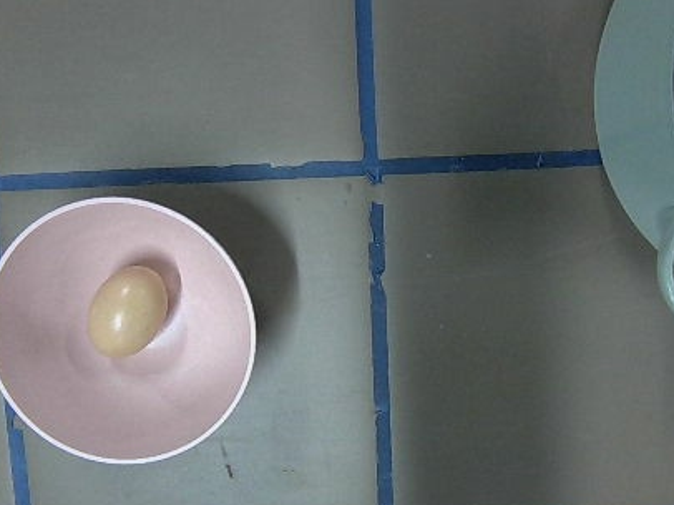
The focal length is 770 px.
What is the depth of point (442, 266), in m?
0.485
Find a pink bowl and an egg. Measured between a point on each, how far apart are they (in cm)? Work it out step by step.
Pink bowl: pixel (140, 409), depth ≈ 46.9 cm
Egg: pixel (130, 306), depth ≈ 44.8 cm
Difference in the image plane ≈ 6.3 cm
Depth difference = 46.9 − 44.8 = 2.1 cm
Distance = √(difference in the image plane² + depth difference²) = √(6.3² + 2.1²) = 6.6 cm
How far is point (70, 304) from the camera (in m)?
0.471
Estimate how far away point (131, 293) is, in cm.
44.8
